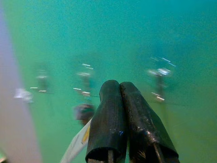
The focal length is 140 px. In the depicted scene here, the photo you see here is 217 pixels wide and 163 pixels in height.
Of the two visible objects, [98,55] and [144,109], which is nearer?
[144,109]

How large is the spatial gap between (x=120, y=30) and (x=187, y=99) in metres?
0.086

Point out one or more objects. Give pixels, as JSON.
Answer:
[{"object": "tag", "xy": [78, 143]}]

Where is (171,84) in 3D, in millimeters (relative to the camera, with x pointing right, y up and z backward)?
(55, -4, -120)

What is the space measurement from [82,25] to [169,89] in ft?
0.372

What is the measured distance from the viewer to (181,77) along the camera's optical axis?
11.5 cm

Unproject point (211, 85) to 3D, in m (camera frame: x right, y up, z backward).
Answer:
(0.079, -0.004, -0.105)

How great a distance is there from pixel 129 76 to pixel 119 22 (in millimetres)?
53

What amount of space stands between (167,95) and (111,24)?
86 mm

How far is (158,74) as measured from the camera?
12.4cm

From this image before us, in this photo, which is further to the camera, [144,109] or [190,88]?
[190,88]

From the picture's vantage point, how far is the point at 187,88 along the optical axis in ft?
0.377

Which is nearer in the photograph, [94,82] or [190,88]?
[190,88]

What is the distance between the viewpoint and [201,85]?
109 mm

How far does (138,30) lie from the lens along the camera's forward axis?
12.3cm

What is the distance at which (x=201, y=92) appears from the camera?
0.362 feet

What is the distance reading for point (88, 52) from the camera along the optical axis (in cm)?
15.9

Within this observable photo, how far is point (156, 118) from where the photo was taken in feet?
0.209
